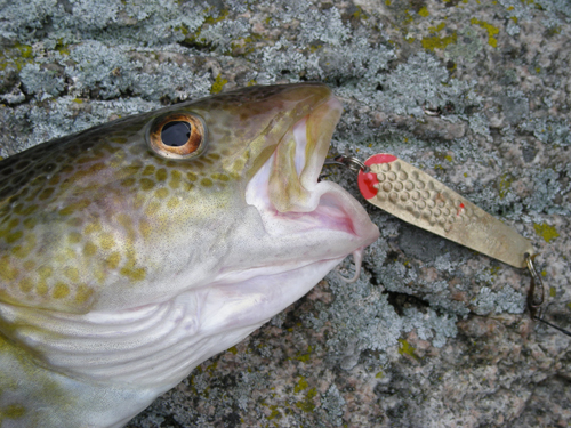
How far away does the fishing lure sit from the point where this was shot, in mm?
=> ~191 millimeters
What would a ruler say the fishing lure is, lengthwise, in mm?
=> ~102 millimeters
